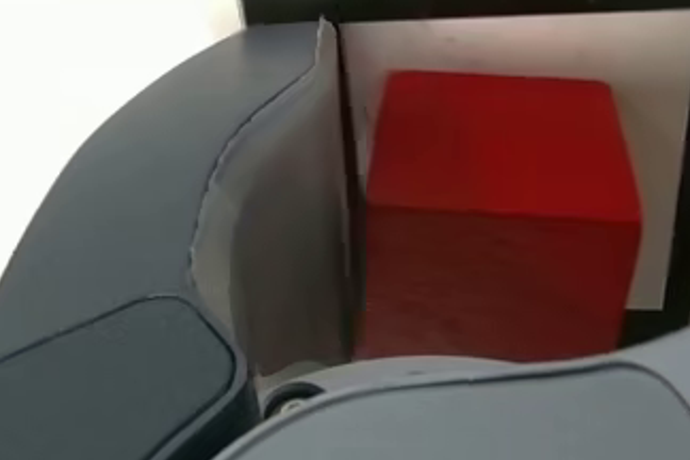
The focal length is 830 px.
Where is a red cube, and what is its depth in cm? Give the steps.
Position in the image: (499, 196)
Edge pixels: (370, 213), (640, 227)
Apparent size = √((640 − 370)² + (227 − 213)²) = 270 px
True size ≈ 3.7 cm
Depth = focal length × true size / apparent size = 830 × 3.7 / 270 = 11.4 cm
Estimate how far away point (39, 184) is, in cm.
18.2
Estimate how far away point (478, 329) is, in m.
0.126
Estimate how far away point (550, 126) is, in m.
0.134
